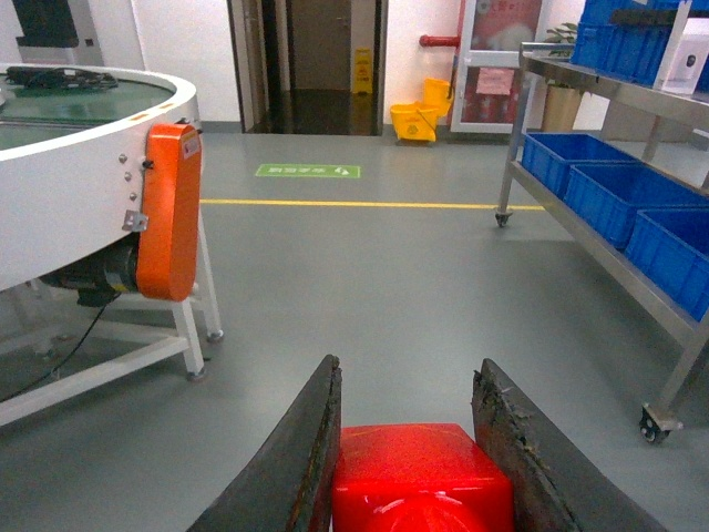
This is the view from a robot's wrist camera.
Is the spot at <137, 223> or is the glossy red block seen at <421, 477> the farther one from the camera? The spot at <137, 223>
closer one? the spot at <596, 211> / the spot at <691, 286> The spot at <691, 286>
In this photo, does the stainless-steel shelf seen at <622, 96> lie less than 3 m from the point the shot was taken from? Yes
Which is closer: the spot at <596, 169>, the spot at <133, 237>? The spot at <133, 237>
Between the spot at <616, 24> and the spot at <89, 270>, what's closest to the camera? The spot at <89, 270>
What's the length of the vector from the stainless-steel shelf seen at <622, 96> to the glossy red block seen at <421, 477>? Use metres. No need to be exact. 1.7 m
